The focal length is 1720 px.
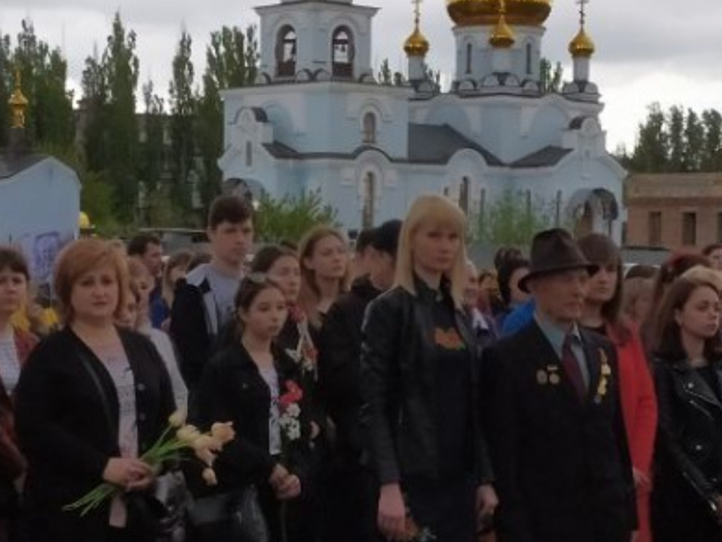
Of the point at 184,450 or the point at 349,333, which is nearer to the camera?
the point at 184,450

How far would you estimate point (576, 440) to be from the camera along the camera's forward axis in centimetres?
657

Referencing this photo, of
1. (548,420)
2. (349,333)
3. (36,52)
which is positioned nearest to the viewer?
(548,420)

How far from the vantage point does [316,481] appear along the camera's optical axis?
27.7 ft

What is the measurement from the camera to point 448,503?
6.50 metres

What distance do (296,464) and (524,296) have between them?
302cm

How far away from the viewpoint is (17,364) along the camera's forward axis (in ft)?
24.8

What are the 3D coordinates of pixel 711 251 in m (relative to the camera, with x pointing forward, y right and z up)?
(11.96, 2.43, 0.13)

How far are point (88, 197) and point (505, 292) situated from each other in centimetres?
6086

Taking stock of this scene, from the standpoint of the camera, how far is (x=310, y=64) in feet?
254

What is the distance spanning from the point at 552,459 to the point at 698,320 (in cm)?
129

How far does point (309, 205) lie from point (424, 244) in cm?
6698

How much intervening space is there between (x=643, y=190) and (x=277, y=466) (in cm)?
7338

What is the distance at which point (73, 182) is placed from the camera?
45932mm

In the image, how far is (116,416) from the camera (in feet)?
22.1

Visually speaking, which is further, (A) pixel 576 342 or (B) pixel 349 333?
(B) pixel 349 333

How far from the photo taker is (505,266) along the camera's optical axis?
10931 millimetres

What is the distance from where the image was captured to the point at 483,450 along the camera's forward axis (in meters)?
6.61

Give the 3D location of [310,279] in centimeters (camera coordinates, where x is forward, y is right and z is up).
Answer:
(864, -25, -4)

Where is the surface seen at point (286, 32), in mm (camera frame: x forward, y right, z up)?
(79070, -3407, 10923)

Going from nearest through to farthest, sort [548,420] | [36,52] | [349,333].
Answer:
[548,420]
[349,333]
[36,52]

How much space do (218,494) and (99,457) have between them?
960 millimetres
